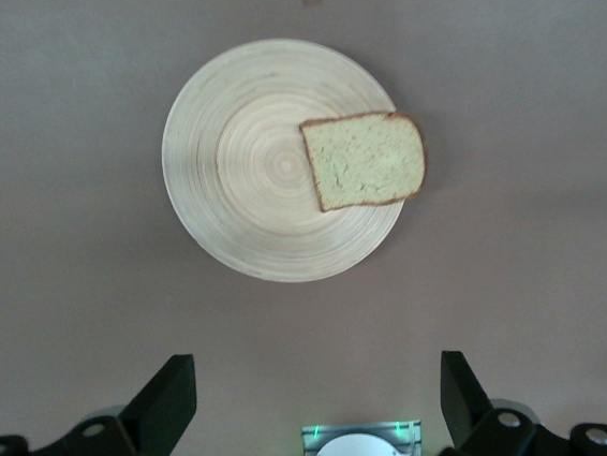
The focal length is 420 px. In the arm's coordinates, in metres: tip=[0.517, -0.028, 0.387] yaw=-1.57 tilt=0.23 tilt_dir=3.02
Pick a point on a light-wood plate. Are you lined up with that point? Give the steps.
Light-wood plate: pixel (248, 166)
Spot straight below the gripper: (345, 162)
Gap right in the picture ~ -0.126 m
Gap up in the picture ~ -0.012 m
Picture right, in the arm's axes = (cos(yaw), sin(yaw)) = (cos(-1.57), sin(-1.57)) = (0.001, -1.000)
Picture up, in the arm's axes = (-sin(yaw), cos(yaw)) = (1.000, 0.001)
Move = gap right * picture right + gap up * picture up = -0.126 * (0.001, -1.000) + (-0.012) * (1.000, 0.001) = (-0.012, 0.126) m
Target = tip + move = (0.517, -0.028) + (-0.012, 0.126) = (0.505, 0.098) m
Length of the move = sqrt((-0.012)**2 + 0.126**2) = 0.127 m
Lined up (within 0.02 m)? 0.127 >= 0.02, so no
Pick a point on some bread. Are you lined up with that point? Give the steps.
Bread: pixel (365, 161)
Spot straight below the gripper: (345, 162)
Gap right in the picture ~ 0.023 m
Gap up in the picture ~ 0.002 m
Picture right, in the arm's axes = (cos(yaw), sin(yaw)) = (cos(-1.57), sin(-1.57)) = (0.001, -1.000)
Picture up, in the arm's axes = (-sin(yaw), cos(yaw)) = (1.000, 0.001)
Move = gap right * picture right + gap up * picture up = 0.023 * (0.001, -1.000) + 0.002 * (1.000, 0.001) = (0.002, -0.023) m
Target = tip + move = (0.517, -0.028) + (0.002, -0.023) = (0.519, -0.051) m
Length of the move = sqrt(0.002**2 + (-0.023)**2) = 0.023 m
Lined up (within 0.02 m)? 0.023 >= 0.02, so no
